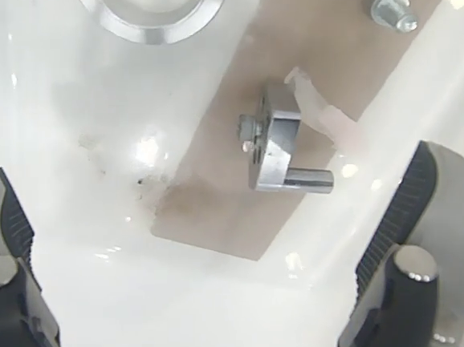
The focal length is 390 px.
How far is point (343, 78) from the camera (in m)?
0.151
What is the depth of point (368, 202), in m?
0.191
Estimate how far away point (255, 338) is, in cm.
26.8
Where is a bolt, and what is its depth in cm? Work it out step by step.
Position in the image: (392, 10)
Opposite edges: (375, 0), (417, 21)
Span in the image = sqrt((417 - 375)^2 + (21 - 0)^2) = 47 px
Physical span: about 1.6 cm
Distance = focal length * physical span / span in the image = 390 * 1.6 / 47 = 13.3 cm
